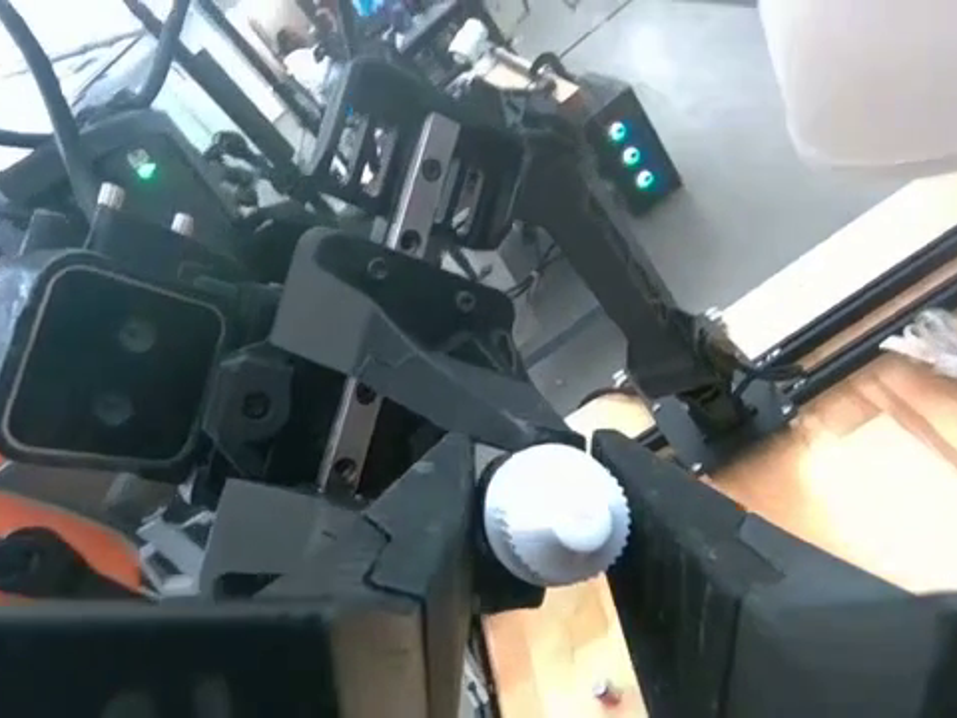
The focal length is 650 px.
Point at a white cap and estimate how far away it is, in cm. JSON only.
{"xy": [557, 515], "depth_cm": 7.6}
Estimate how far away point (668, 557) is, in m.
0.07
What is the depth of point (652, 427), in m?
0.76
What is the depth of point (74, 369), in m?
0.15
